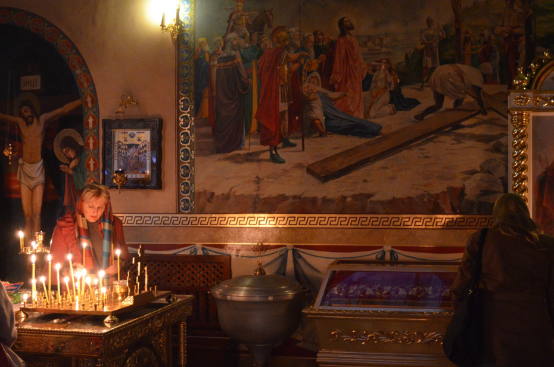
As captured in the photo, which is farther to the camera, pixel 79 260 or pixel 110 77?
pixel 110 77

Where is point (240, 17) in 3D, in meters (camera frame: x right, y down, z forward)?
(-0.36, -1.63, 5.51)

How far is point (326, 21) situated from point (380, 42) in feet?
1.84

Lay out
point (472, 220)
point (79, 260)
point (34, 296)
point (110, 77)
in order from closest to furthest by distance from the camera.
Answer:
point (34, 296) < point (79, 260) < point (472, 220) < point (110, 77)

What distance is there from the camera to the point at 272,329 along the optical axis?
457cm

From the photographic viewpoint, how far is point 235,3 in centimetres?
553

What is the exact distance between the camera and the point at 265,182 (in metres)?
5.38

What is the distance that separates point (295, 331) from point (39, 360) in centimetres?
251

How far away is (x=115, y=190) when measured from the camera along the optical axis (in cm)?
573

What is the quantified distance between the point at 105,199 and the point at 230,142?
175 cm

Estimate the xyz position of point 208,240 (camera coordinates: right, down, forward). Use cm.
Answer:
(-67, 56, 546)

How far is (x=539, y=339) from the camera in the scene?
9.48 feet

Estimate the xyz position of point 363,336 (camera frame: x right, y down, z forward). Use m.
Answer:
(0.67, 1.18, 4.19)

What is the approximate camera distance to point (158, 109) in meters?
5.66

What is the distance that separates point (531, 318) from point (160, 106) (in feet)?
13.2

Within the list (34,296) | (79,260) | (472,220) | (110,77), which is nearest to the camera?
(34,296)

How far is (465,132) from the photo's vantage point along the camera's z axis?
4.97m

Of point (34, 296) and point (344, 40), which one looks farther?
point (344, 40)

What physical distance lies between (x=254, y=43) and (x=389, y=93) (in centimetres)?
142

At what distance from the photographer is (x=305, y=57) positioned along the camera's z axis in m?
5.36

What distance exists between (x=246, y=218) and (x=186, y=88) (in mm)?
1443

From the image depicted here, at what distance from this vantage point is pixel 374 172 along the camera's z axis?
5.12 metres

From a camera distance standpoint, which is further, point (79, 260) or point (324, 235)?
point (324, 235)
